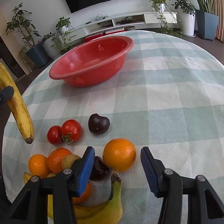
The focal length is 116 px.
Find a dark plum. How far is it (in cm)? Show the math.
Location: (99, 124)
Endpoints: (88, 121), (108, 128)
Apparent size = √((108 - 88)² + (128 - 121)²) = 21 px
Physical size ≈ 3.0 cm
Depth = focal length × physical size / apparent size = 116 × 3.0 / 21 = 16.6 cm
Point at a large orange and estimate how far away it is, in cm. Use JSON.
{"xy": [119, 154], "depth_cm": 11.3}
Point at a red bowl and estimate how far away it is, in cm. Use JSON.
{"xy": [92, 60], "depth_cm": 28.9}
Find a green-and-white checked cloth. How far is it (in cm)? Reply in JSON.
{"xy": [182, 102], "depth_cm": 15.6}
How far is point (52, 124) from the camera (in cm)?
20.3
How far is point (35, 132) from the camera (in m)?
0.204
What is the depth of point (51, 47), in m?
1.629
